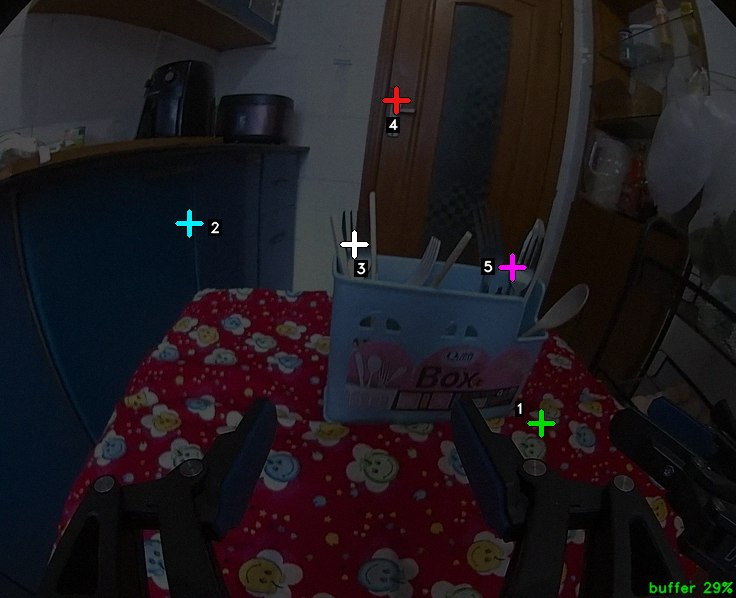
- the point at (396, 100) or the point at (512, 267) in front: the point at (512, 267)
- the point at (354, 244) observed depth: 261 mm
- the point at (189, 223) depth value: 694 mm
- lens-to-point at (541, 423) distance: 272 mm
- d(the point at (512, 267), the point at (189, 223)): 718 mm
